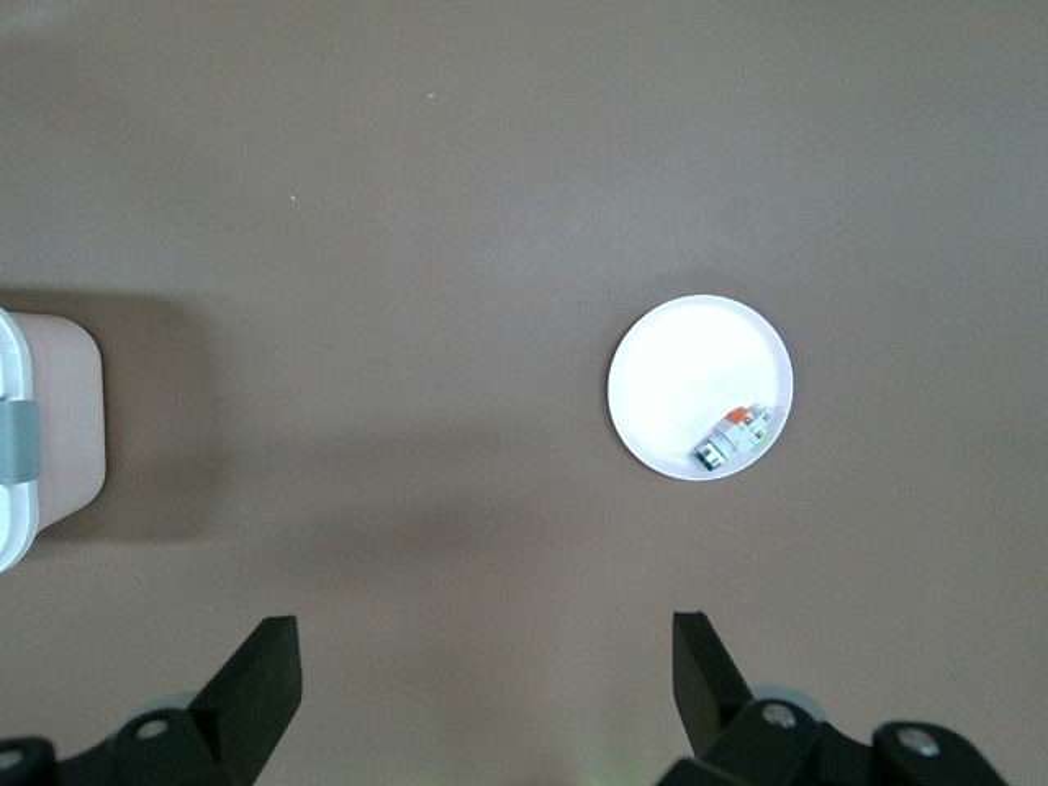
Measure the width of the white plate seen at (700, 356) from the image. 183 mm.
